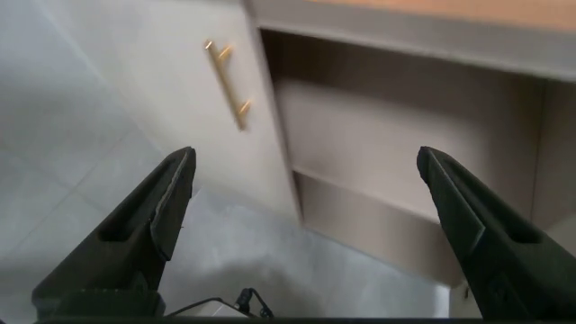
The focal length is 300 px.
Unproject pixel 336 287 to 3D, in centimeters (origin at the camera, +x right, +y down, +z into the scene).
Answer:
(14.0, 35.9, 82.9)

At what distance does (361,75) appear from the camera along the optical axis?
0.680 meters

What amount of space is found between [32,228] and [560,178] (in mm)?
912

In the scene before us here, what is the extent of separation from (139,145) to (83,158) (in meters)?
0.141

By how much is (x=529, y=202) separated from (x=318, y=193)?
47.6cm

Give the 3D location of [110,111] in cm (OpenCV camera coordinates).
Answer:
(-40.3, -11.3, 67.0)

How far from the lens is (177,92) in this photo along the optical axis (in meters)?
0.487

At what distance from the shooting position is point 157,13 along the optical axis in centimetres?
34.9

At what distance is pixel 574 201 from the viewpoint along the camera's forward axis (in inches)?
12.11

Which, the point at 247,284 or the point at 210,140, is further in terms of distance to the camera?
the point at 247,284

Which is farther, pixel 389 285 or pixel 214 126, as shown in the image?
pixel 389 285

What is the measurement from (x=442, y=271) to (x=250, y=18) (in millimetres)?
682

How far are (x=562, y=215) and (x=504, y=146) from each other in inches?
9.04

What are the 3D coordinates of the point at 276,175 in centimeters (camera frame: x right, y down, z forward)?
(-1.9, 3.0, 58.5)

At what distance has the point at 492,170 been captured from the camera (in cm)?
50.1

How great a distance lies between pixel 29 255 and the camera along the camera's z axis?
0.620 metres

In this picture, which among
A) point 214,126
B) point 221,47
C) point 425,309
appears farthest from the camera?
point 425,309

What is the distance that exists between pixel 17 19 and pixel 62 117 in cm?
18.3

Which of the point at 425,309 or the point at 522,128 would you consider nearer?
the point at 522,128

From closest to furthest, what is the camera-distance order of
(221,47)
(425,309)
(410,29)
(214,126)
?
(410,29)
(221,47)
(214,126)
(425,309)

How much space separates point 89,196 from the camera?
27.41 inches

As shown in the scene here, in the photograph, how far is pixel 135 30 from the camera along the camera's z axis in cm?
39.7

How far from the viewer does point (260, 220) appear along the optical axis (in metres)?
0.971
